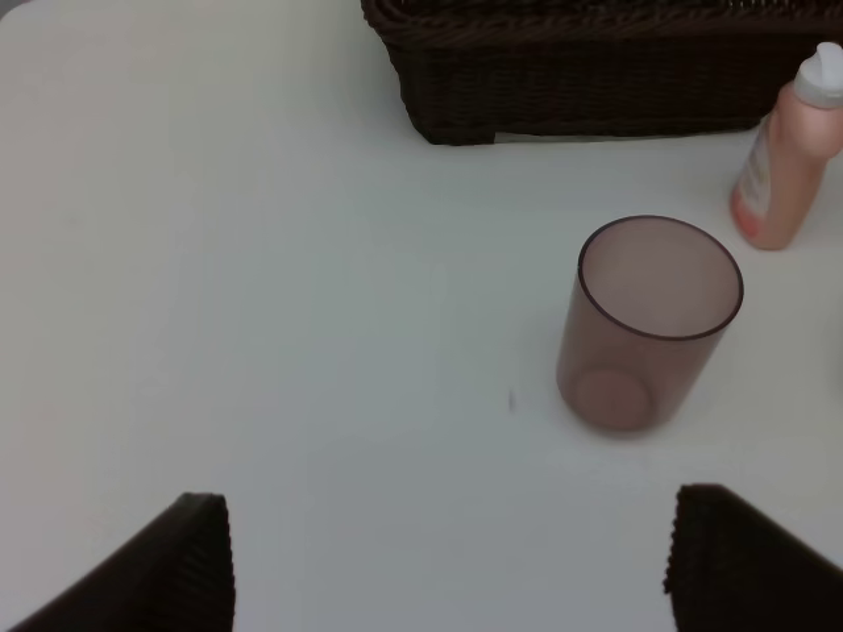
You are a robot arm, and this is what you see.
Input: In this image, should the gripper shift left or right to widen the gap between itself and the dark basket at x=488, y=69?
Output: left
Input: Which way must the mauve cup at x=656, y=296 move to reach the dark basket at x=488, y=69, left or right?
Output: left
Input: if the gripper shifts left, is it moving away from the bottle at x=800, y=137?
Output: yep
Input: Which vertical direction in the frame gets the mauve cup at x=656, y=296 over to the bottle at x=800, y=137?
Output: up
